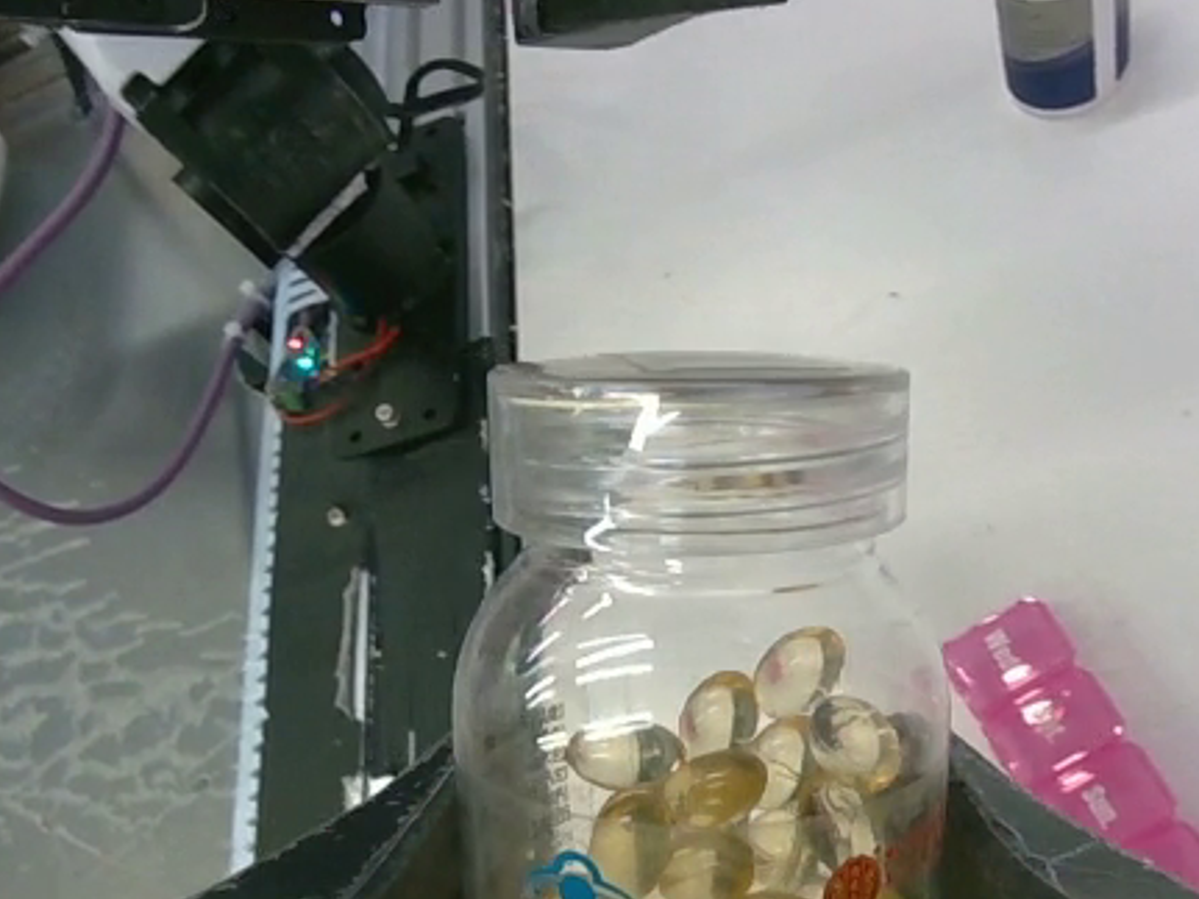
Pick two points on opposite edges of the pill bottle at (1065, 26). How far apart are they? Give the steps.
Physical span ~ 4.9 cm
Opposite edges: (1000, 26), (1128, 26)
Span in the image = 1128 - 1000 = 128 px
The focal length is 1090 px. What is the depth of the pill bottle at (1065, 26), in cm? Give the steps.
Distance from the camera = focal length * physical span / span in the image = 1090 * 4.9 / 128 = 41.7 cm
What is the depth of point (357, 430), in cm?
51.1
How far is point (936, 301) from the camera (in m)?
0.443
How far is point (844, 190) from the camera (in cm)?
47.9
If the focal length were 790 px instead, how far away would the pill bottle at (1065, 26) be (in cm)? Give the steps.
Distance from the camera = focal length * physical span / span in the image = 790 * 4.9 / 128 = 30.2 cm
